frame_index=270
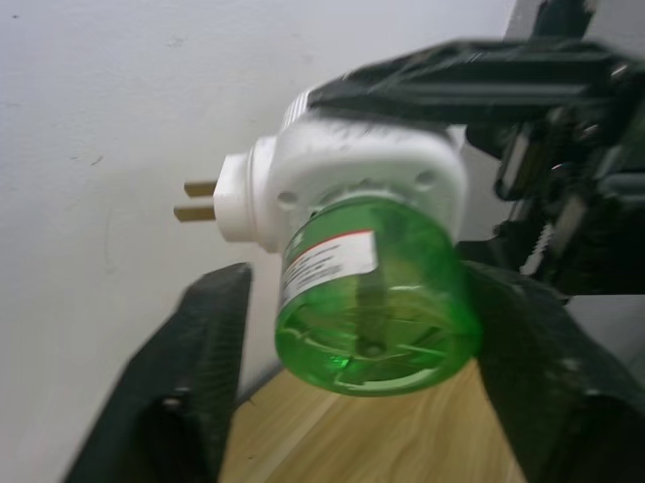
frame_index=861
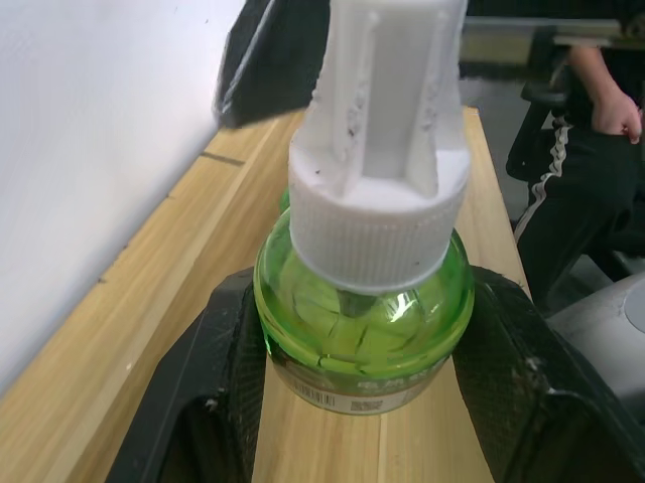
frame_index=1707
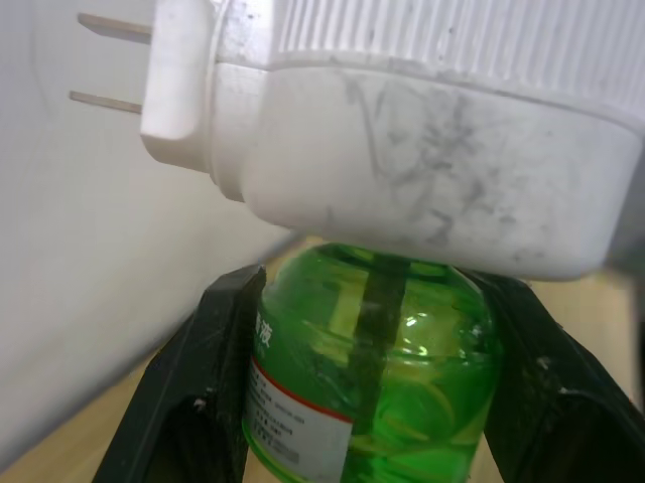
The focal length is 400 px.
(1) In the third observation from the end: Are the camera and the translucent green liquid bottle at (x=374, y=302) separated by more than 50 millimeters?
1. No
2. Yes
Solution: 2
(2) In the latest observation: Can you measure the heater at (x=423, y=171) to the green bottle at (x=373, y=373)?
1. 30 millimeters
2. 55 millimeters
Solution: 1
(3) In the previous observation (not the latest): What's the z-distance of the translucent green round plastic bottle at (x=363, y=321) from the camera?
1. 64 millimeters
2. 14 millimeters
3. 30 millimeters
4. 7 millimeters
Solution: 1
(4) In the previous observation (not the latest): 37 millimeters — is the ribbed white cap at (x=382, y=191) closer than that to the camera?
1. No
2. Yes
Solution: 1
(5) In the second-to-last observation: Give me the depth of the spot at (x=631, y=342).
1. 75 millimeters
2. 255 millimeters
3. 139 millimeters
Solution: 2
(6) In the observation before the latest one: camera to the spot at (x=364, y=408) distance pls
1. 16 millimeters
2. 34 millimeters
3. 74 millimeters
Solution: 3
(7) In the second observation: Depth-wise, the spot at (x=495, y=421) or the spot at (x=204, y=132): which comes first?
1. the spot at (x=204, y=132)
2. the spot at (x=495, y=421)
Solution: 2
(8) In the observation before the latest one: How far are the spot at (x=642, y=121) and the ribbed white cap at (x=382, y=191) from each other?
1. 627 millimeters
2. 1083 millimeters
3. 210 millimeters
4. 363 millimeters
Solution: 2
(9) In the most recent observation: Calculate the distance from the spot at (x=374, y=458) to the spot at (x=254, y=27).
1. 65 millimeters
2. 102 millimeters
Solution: 1
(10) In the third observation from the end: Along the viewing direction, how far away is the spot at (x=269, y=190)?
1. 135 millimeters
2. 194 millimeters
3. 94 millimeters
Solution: 3
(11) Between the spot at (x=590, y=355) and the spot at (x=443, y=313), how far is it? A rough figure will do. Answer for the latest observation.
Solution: 25 millimeters
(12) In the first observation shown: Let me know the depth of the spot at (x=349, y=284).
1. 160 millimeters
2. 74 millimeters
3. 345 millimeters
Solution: 2
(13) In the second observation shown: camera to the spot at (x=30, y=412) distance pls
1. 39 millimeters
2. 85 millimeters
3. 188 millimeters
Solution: 3
